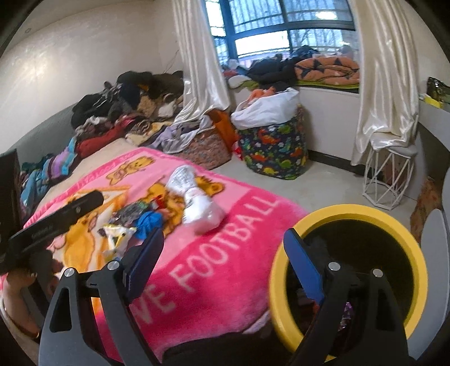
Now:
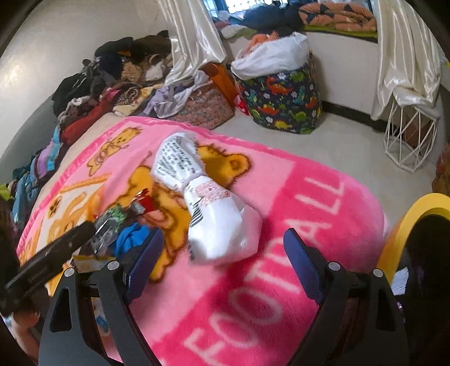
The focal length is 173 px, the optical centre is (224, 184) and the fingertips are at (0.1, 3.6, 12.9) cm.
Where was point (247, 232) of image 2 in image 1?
[213, 212]
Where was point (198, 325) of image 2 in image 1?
[180, 262]
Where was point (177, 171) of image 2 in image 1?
[183, 184]
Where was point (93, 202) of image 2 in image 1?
[120, 199]
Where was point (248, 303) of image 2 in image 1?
[210, 251]
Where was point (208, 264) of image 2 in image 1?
[192, 231]
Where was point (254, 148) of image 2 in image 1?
[229, 180]
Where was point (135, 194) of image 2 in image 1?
[152, 197]
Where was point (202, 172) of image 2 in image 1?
[196, 186]
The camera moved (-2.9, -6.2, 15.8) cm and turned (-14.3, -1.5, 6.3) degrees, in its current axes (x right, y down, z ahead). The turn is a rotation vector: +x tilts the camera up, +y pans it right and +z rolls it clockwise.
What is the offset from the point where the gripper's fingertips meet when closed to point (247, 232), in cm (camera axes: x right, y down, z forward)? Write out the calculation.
Same point in image 1: (213, 212)
Lens distortion: small
With the camera's turn undone = (213, 212) rotated by (14.3, 1.5, -6.3) degrees = (218, 169)
Disparity in y = 169 - 232 = -63 px
Pixels from centre = 169 - 184 = -15 px
Depth = (focal length × move down - pixels from centre × move ahead) / disparity = (173 × (-6.2) - (-15) × 15.8) / (-63) = (-1072.6 - (-237)) / (-63) = -835.6 / (-63) = 13.3 cm
Right of the camera ≈ 1.9 cm
Down from the camera ≈ 3.8 cm
From the fingertips = (right, down, depth) - fingertips = (1.9, 3.8, 13.3) - (0.1, 3.6, 12.9) = (1.8, 0.2, 0.4) cm
Between the fingers? yes
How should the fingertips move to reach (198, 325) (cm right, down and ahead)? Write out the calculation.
Same point in image 1: (180, 262)
Lens distortion: too large to triangulate
Depth by eye ≈ 11.6 cm
Right of the camera ≈ -2.3 cm
Down from the camera ≈ 12.6 cm
From the fingertips = (right, down, depth) - fingertips = (-2.3, 12.6, 11.6) - (0.1, 3.6, 12.9) = (-2.4, 9.0, -1.3) cm
Between the fingers? no
